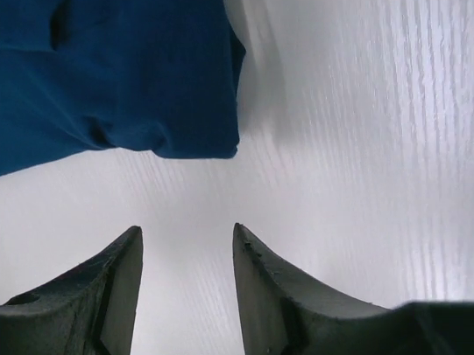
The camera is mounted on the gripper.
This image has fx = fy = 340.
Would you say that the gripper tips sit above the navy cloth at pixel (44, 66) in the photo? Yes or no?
No
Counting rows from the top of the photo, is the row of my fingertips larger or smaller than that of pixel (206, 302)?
Smaller
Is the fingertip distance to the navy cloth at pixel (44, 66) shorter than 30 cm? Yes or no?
Yes
